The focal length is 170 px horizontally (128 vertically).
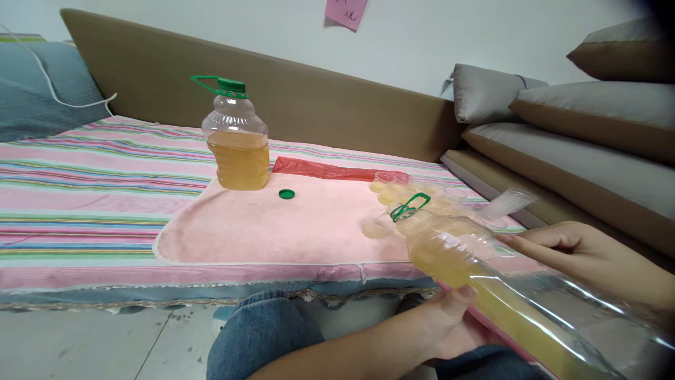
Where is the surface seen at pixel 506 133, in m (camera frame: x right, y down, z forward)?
(0.651, -0.281, 0.626)

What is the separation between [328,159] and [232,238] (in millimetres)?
494

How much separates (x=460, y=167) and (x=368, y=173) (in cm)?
50.3

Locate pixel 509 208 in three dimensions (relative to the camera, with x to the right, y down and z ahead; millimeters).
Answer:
(536, 69, 505)

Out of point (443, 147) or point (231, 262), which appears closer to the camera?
point (231, 262)

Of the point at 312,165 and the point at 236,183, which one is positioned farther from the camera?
the point at 312,165

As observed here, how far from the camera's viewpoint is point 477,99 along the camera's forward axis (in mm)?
628

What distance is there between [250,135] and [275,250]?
301 millimetres

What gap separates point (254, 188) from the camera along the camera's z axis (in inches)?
17.37

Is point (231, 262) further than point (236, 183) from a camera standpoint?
No

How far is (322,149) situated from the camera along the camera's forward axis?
2.439 feet

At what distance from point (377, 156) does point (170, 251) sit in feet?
2.738

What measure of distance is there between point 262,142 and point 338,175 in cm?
28.2

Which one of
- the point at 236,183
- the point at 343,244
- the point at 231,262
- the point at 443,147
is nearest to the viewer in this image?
the point at 231,262

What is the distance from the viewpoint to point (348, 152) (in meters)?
0.801

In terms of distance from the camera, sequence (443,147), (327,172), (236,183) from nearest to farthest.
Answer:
(236,183) < (327,172) < (443,147)

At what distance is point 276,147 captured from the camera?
629mm

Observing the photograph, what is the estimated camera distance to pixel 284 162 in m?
0.563

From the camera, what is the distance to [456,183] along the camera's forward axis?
74.1 centimetres

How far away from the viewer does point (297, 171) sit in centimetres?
54.9

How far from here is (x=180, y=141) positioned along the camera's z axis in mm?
559

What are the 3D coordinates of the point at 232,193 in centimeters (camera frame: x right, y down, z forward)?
(-24.4, 0.9, 41.7)

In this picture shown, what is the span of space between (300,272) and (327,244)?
8.3 centimetres
